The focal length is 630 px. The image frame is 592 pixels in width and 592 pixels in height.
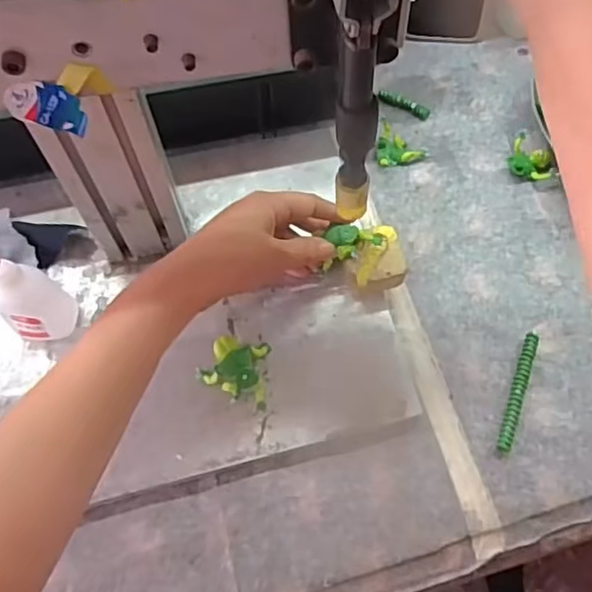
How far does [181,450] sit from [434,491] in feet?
0.528

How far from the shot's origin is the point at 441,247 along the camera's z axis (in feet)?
1.583

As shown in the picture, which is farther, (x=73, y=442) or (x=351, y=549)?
(x=351, y=549)

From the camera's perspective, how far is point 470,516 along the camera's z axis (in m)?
0.406

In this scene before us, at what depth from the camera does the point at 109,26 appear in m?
0.277

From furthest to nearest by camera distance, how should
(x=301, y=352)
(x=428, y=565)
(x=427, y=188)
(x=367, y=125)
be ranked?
(x=427, y=188)
(x=301, y=352)
(x=428, y=565)
(x=367, y=125)

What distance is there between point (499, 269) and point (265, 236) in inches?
7.56

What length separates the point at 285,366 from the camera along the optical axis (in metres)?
0.437

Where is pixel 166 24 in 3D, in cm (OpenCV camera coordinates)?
(-6.0, -12.6, 28.3)

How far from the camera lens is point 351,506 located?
411 millimetres

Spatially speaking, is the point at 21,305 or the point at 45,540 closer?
the point at 45,540

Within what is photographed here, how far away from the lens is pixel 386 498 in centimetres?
41.1

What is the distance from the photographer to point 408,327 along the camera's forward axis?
45.4 centimetres

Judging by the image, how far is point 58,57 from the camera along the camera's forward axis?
0.288m

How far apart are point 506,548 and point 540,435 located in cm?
7.3

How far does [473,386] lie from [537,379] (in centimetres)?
4.5

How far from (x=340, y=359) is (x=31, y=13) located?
0.277 m

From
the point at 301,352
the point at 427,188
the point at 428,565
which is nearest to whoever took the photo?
the point at 428,565

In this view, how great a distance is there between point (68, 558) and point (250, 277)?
19.6cm

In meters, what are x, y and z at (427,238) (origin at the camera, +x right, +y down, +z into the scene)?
(0.104, -0.046, 0.485)

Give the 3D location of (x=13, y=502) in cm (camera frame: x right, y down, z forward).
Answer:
(-12.7, 9.1, 31.1)

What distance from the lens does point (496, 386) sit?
17.11 inches

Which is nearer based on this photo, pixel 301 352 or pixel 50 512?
pixel 50 512
